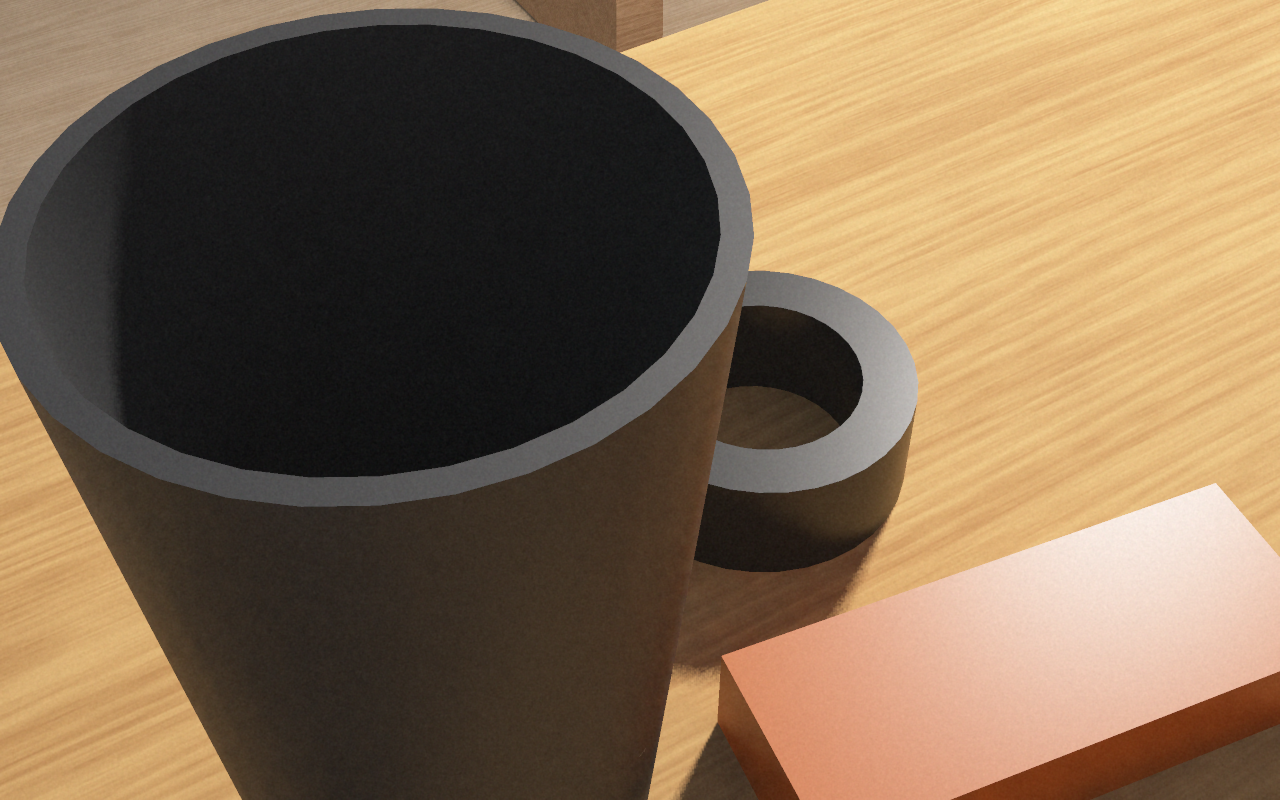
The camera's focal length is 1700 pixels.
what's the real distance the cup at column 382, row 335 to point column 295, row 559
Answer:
Roughly 6.8 cm
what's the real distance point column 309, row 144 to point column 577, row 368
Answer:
Roughly 4.0 cm
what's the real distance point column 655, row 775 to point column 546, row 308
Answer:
Roughly 7.9 cm
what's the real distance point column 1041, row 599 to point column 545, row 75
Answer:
Roughly 11.2 cm
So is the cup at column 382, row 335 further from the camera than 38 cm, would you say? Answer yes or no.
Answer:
No
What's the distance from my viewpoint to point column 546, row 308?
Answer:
Roughly 19.6 cm
